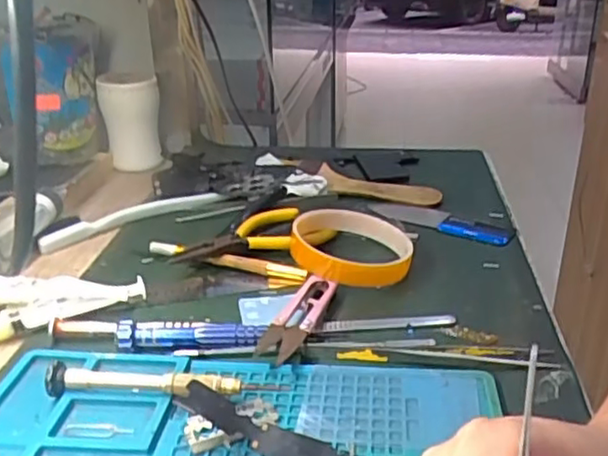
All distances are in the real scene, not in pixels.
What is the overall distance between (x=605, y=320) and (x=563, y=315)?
0.080 meters

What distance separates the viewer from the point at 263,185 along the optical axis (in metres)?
0.551

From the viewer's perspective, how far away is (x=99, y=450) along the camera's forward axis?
0.296 metres

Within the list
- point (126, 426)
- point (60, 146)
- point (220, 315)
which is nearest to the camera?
point (126, 426)

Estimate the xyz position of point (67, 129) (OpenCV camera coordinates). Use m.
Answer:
(-0.205, -0.086, 0.592)

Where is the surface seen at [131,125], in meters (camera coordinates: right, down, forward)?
(-0.158, -0.093, 0.621)

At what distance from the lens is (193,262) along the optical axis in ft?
1.475

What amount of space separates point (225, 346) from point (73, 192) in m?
0.255

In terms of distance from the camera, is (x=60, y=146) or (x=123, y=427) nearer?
(x=123, y=427)

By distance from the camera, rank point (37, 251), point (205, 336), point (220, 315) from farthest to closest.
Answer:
point (37, 251)
point (220, 315)
point (205, 336)

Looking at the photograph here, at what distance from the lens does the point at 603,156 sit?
1.023 metres

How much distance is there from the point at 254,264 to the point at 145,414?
0.149 metres

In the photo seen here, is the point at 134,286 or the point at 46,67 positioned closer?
the point at 134,286

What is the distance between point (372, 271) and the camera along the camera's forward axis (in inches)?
16.33

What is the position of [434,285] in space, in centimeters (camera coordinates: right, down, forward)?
(8.4, 3.7, 41.7)

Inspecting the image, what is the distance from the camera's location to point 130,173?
630 mm

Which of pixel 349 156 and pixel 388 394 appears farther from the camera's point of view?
pixel 349 156

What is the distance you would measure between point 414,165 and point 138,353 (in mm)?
342

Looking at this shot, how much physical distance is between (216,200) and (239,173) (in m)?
0.069

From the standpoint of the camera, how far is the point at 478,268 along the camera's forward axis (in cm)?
43.7

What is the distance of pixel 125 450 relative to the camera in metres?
0.294

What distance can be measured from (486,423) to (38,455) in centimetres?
20.1

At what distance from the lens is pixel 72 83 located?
588mm
